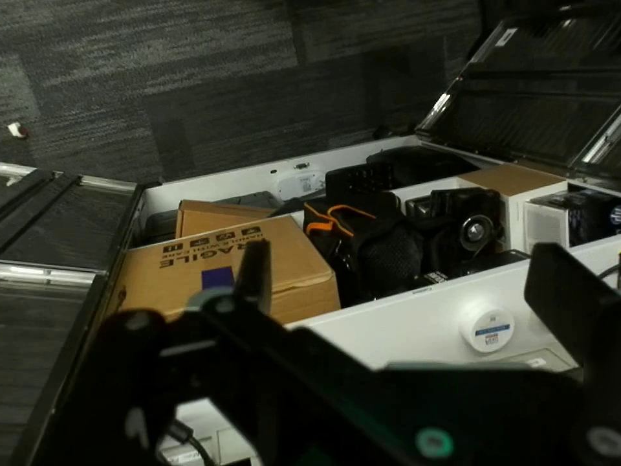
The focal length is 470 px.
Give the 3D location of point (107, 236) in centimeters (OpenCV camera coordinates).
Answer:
(-35.3, 0.6, 83.1)

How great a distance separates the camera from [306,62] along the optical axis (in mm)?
1383

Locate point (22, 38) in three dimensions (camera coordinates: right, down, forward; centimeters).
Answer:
(-72.6, -49.1, 120.9)

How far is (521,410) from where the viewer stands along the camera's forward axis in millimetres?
84

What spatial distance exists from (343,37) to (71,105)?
2.551ft

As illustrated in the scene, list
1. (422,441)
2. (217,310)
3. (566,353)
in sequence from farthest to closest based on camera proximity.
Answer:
1. (566,353)
2. (217,310)
3. (422,441)

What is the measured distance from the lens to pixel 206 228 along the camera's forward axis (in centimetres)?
93.0

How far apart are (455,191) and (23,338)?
2.300ft

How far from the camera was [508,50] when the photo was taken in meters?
1.24

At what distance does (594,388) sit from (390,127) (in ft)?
4.74

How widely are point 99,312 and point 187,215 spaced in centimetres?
38.3

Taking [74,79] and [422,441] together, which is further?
[74,79]

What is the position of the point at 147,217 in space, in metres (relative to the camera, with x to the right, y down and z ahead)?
(-0.411, -0.040, 1.197)

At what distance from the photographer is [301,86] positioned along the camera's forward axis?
1396mm

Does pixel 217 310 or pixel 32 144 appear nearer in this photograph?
pixel 217 310

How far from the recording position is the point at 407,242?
30.56 inches

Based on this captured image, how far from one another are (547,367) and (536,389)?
1.908 feet

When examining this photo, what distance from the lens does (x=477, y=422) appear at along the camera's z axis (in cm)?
8.1

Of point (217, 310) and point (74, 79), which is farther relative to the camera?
point (74, 79)

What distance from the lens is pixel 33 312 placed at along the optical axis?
0.59 m

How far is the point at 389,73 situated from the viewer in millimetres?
1446

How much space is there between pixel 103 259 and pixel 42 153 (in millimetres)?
731

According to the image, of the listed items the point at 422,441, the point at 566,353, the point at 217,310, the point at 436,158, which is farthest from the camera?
the point at 436,158
